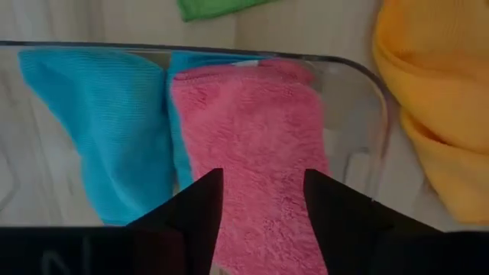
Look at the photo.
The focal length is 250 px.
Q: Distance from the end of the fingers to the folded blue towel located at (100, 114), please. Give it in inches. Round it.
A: About 5 in from the folded blue towel located at (100, 114).
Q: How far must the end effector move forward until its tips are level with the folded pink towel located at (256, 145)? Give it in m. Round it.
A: 0.03 m from the fingertips.
